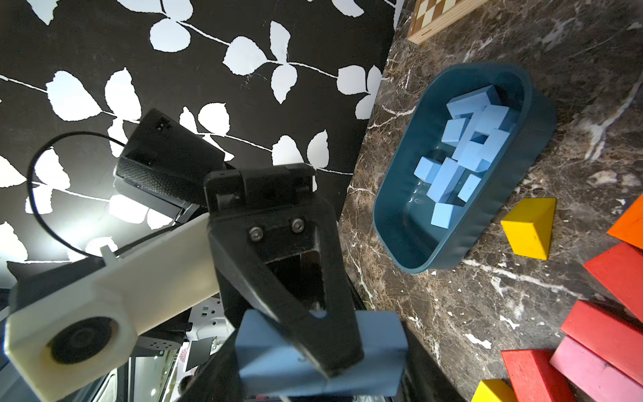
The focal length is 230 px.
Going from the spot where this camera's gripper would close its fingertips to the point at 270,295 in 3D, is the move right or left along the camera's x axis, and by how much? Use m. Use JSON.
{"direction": "left", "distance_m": 0.018}

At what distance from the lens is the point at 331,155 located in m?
0.699

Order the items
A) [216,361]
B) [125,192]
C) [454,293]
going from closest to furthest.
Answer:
[216,361] → [125,192] → [454,293]

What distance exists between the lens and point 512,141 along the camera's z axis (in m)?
0.205

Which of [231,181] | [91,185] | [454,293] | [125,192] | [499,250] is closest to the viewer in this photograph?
[231,181]

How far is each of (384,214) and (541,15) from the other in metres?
0.299

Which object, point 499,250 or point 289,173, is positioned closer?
point 289,173

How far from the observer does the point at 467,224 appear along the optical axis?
253 millimetres

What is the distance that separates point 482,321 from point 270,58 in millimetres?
663

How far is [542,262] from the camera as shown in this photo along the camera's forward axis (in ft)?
0.729

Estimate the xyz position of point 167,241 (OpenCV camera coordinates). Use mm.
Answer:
(-80, 17, 120)

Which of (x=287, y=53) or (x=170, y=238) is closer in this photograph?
(x=170, y=238)

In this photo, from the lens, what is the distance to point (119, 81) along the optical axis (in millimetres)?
535

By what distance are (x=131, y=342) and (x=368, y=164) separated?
0.558 m

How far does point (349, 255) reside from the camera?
0.609 metres

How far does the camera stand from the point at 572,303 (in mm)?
198

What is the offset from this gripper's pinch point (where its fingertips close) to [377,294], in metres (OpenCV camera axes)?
(0.121, 0.118, 0.369)

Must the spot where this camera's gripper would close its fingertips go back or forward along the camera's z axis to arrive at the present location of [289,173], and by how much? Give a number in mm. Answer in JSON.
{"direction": "forward", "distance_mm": 37}

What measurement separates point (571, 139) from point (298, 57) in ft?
1.882

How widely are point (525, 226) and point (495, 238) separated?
54mm

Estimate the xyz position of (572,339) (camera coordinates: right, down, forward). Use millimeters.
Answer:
(210, 102, 185)

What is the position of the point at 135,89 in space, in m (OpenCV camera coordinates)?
(-0.444, -0.265, 0.547)

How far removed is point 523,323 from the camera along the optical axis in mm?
228

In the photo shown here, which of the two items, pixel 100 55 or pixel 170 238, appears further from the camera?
pixel 100 55

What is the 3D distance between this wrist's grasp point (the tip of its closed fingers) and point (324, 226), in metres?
0.044

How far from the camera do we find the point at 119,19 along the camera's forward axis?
501 mm

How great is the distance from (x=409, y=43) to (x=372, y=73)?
0.152 metres
